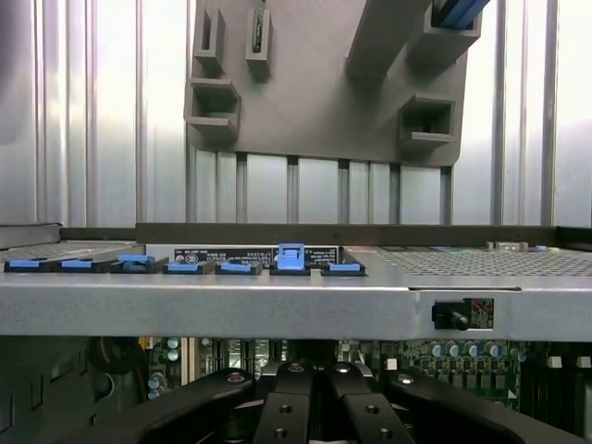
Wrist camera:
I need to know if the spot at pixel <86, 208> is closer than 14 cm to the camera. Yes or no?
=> no
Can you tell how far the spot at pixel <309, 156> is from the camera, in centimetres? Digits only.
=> 27.8
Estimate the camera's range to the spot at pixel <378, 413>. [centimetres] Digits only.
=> 7.9
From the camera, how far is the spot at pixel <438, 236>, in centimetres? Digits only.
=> 26.7
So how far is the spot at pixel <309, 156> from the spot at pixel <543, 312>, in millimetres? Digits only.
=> 195
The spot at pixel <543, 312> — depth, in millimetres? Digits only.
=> 114
